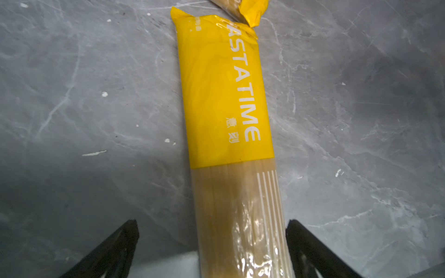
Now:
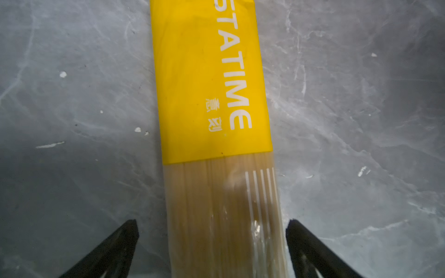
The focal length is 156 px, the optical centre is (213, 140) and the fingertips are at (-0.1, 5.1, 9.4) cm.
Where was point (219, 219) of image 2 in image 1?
[238, 211]
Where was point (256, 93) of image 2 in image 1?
[262, 114]
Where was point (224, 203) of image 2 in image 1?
[242, 198]
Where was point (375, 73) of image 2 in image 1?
[345, 98]
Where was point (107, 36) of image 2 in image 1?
[141, 64]
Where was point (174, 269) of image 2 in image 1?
[203, 251]
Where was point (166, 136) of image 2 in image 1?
[196, 146]
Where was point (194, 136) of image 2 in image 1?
[218, 146]
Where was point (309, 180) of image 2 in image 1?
[300, 180]
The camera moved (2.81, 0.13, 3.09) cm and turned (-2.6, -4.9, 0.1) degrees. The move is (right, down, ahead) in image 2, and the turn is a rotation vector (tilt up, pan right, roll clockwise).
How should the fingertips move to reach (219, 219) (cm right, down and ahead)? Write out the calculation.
Same point in image 1: (238, 211)
Lens distortion: small
Without the rotation = (238, 211) rotated by (2.6, 4.9, -0.1) degrees = (251, 204)
Shift in x = 251 - 219 = 32 px
Pixels from centre = 251 - 213 = 38 px
Depth = (focal length × move right - pixels from centre × move ahead) / shift = (156 × 2.81 - 38 × 3.09) / 32 = (438.36 - 117.42) / 32 = 320.94 / 32 = 10.0 cm
Right of the camera ≈ 0.4 cm
Down from the camera ≈ 4.8 cm
Offset = (right, down, depth) - fingertips = (0.4, 4.8, 10.0) - (-0.1, 5.1, 9.4) = (0.5, -0.3, 0.6) cm
Between the fingers? maybe
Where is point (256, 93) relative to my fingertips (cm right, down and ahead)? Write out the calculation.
Same point in image 1: (262, 114)
Lens distortion: small
Without the rotation = (262, 114) rotated by (2.6, 4.9, -0.1) degrees = (278, 106)
Shift in x = 278 - 256 = 22 px
Pixels from centre = 278 - 213 = 65 px
Depth = (focal length × move right - pixels from centre × move ahead) / shift = (156 × 2.81 - 65 × 3.09) / 22 = (438.36 - 200.85) / 22 = 237.51 / 22 = 10.8 cm
Right of the camera ≈ 3.0 cm
Down from the camera ≈ -3.1 cm
Offset = (right, down, depth) - fingertips = (3.0, -3.1, 10.8) - (-0.1, 5.1, 9.4) = (3.1, -8.2, 1.4) cm
Between the fingers? no
